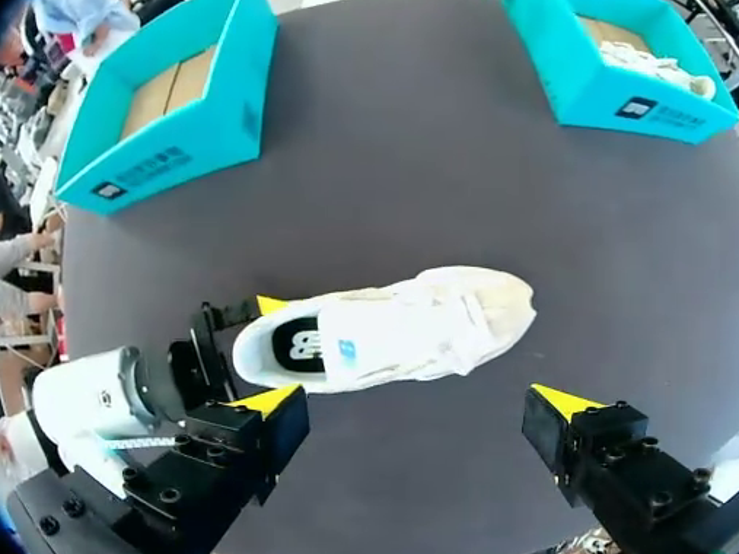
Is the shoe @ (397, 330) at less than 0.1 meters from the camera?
No
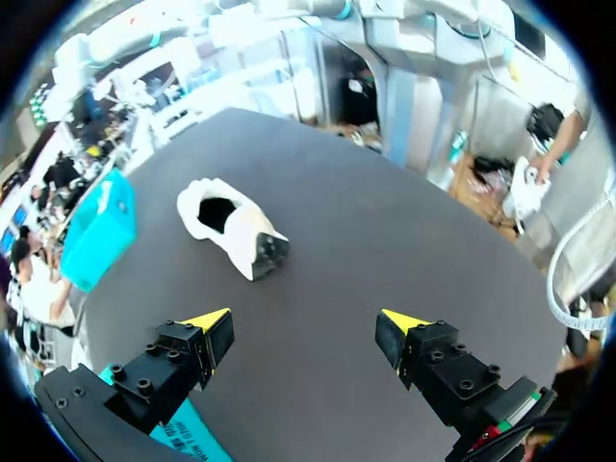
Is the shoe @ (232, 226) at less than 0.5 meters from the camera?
Yes
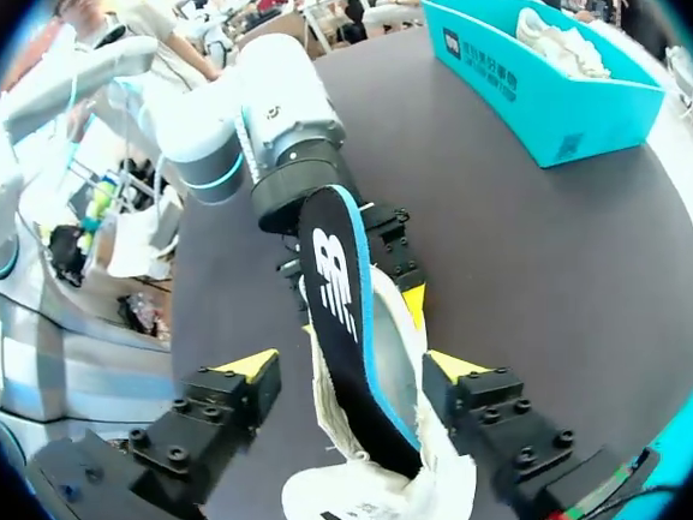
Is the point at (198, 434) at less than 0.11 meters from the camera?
Yes
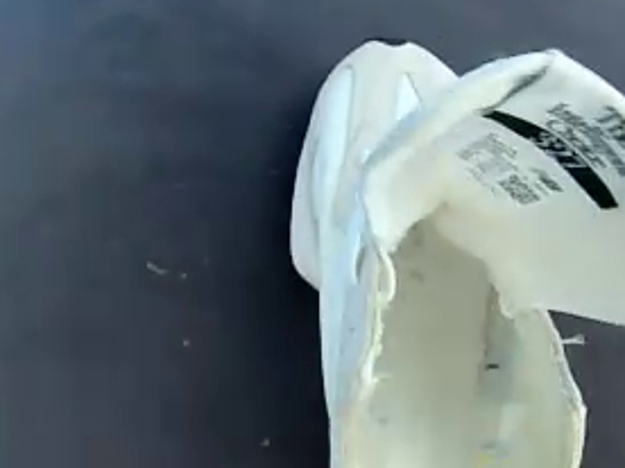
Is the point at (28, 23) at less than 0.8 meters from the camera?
Yes
